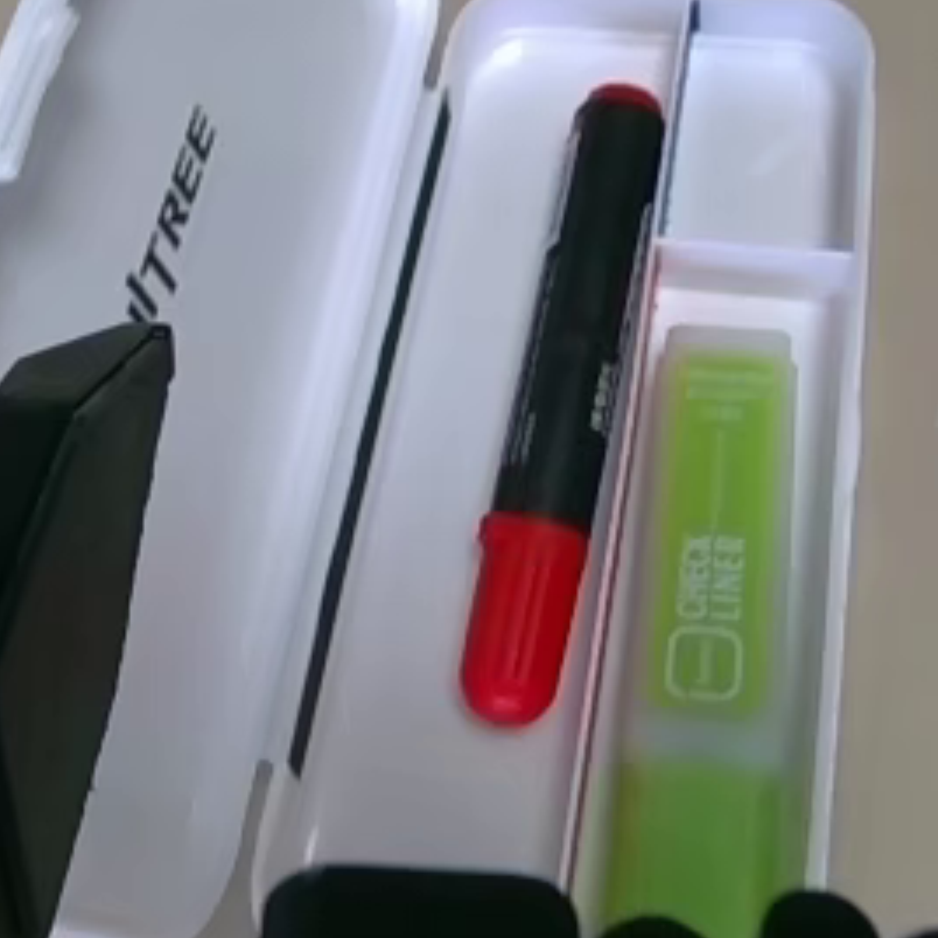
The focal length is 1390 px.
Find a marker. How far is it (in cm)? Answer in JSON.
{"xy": [572, 376], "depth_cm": 24.6}
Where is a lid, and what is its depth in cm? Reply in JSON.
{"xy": [190, 134], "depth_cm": 23.0}
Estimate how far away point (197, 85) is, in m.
0.232
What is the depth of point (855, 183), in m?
0.272
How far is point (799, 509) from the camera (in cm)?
24.3
